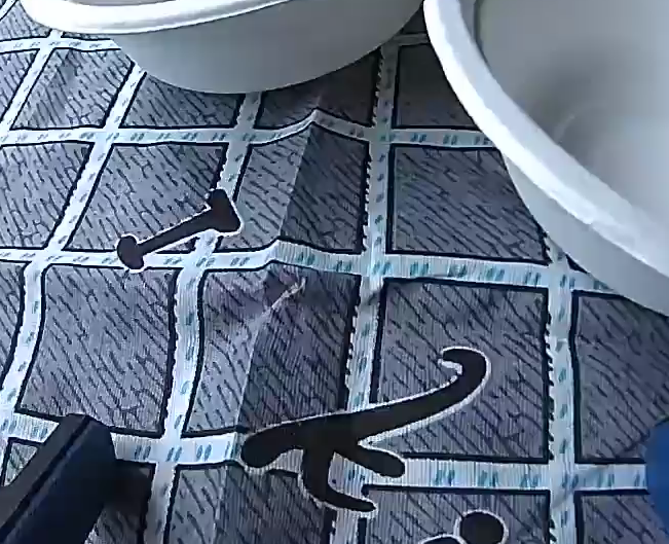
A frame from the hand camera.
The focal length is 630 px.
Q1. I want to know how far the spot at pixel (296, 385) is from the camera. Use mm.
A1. 140

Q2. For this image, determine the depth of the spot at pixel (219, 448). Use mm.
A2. 133

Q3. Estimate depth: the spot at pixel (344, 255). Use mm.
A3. 158

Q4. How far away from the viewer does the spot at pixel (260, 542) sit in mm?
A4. 121

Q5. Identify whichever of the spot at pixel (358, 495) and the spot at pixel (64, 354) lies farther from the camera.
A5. spot at pixel (64, 354)

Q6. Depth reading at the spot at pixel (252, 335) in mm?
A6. 148

